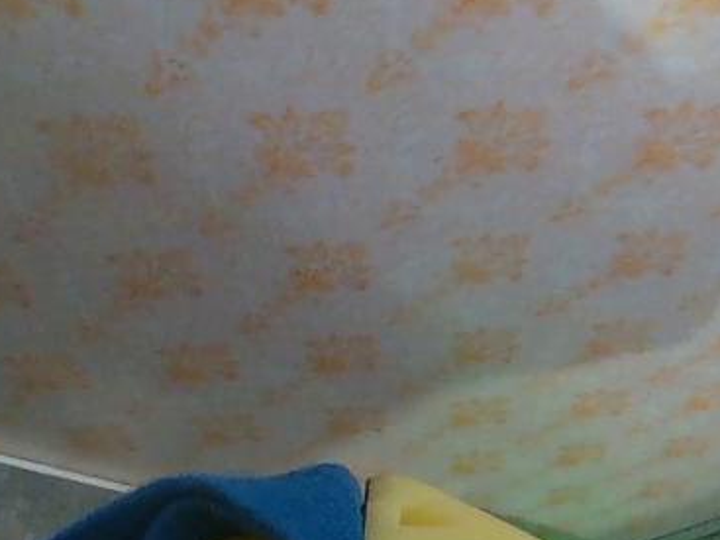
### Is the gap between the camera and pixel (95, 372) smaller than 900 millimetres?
yes

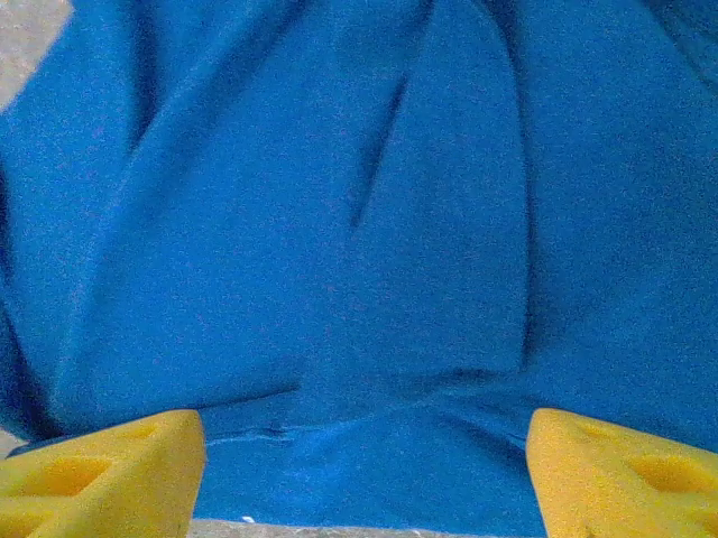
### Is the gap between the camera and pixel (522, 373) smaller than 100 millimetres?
no

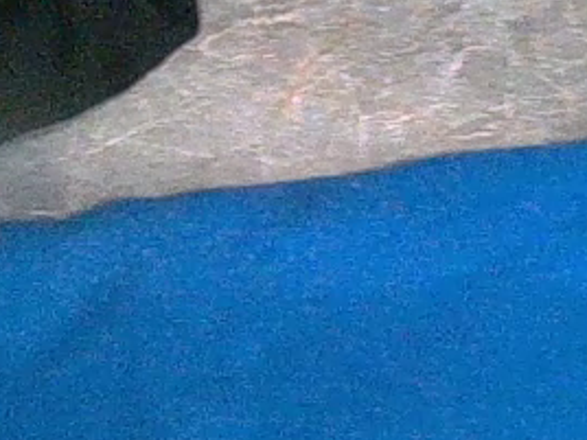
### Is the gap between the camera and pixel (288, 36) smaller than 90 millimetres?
no

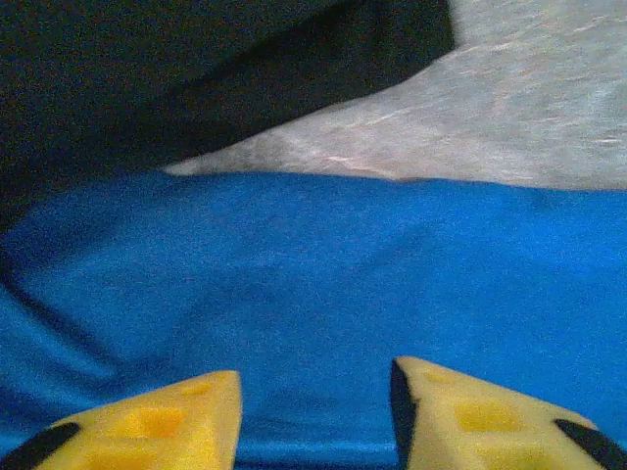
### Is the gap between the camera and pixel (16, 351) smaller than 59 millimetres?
no

